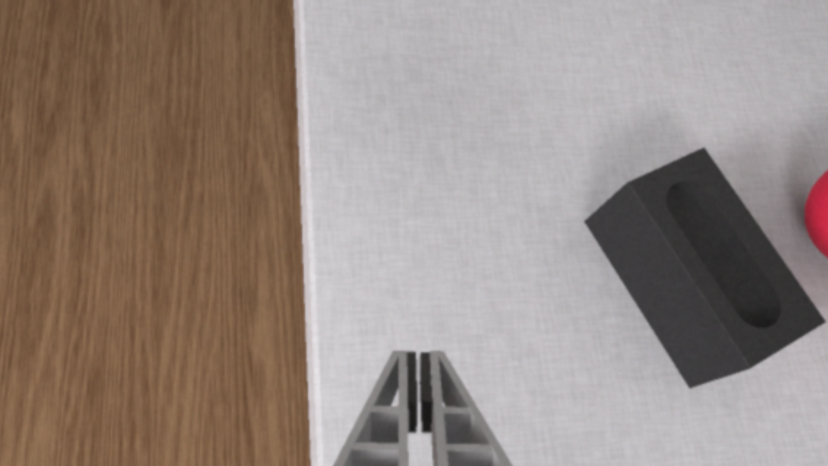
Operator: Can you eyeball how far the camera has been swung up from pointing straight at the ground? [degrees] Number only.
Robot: 27
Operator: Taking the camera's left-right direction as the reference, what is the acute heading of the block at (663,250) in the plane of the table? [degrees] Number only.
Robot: 61
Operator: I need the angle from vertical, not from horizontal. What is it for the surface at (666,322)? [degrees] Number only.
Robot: 0
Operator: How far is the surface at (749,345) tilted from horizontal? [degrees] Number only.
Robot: 0
